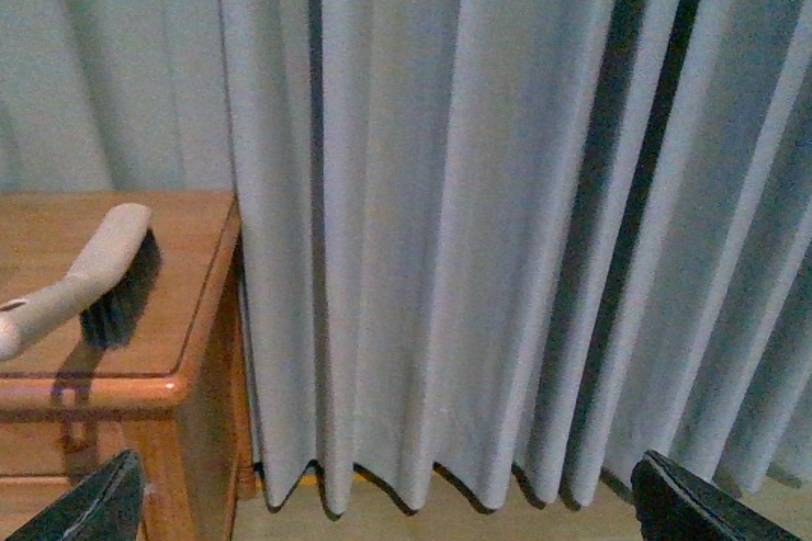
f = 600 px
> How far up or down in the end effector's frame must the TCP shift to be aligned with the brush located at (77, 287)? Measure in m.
0.089 meters down
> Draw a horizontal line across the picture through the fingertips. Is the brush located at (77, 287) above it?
yes
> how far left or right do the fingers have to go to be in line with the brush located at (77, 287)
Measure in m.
0.167 meters left
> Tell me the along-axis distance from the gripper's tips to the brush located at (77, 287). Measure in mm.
261 millimeters
